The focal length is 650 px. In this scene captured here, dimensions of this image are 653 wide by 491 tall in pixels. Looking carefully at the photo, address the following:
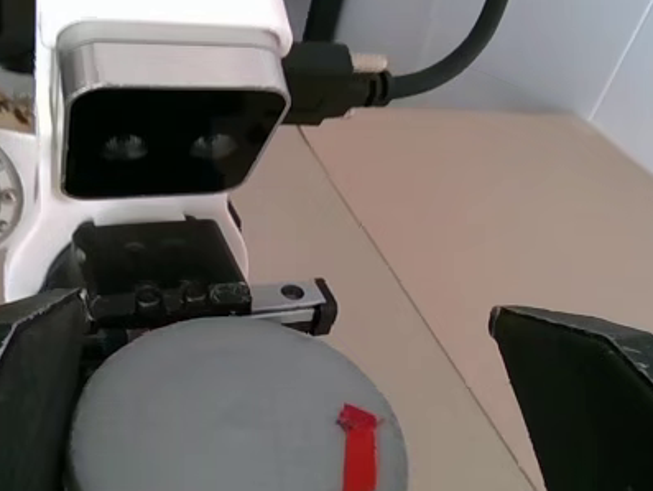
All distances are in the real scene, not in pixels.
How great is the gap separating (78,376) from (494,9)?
0.431 ft

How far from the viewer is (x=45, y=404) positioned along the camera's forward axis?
0.245 feet

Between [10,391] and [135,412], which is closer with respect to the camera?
[10,391]

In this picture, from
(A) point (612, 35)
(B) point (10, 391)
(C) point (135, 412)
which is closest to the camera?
(B) point (10, 391)

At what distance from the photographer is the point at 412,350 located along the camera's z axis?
0.443 m

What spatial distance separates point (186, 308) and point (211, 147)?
0.034 metres

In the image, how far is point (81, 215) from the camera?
147 millimetres

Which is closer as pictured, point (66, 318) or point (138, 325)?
point (66, 318)

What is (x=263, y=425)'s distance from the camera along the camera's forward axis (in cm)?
8.8

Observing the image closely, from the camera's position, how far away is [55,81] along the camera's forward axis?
114 millimetres

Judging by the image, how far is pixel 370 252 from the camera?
0.524 m

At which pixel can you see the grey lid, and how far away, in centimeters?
(231, 453), 8.3 centimeters

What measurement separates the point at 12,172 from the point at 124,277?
90 millimetres

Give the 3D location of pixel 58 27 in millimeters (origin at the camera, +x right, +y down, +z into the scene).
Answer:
(-46, -38, 108)

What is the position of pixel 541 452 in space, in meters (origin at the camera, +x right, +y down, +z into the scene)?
(0.029, 0.028, 0.091)

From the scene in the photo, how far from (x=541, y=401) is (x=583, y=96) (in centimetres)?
83.7

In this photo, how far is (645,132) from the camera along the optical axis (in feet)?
2.583

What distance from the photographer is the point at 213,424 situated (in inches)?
3.41
